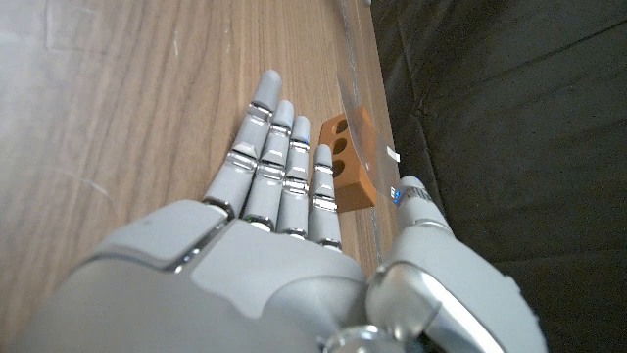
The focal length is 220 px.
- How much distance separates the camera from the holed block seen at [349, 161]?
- 20.6 cm
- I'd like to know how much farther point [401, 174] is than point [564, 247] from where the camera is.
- 19.5 cm
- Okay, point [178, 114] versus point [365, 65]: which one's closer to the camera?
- Point [178, 114]
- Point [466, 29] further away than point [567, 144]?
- Yes
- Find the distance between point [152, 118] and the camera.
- 11.0 cm
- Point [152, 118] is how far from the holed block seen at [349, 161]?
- 14.9 cm
